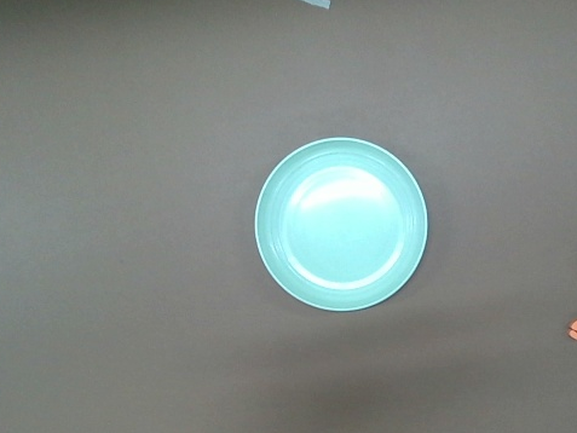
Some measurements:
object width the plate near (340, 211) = 19.6 centimetres
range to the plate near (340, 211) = 55.3 centimetres
